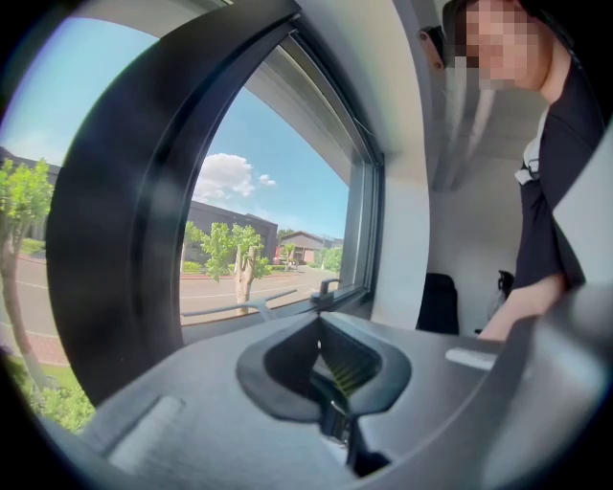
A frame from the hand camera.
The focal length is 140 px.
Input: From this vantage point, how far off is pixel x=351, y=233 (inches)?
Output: 30.6 in
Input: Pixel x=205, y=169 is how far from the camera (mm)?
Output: 262 mm
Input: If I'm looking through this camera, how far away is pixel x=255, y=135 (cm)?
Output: 34.5 cm
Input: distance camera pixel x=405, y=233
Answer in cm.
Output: 69.0 cm
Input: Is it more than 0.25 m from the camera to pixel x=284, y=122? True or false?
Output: true
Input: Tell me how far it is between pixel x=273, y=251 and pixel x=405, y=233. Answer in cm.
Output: 66.2 cm
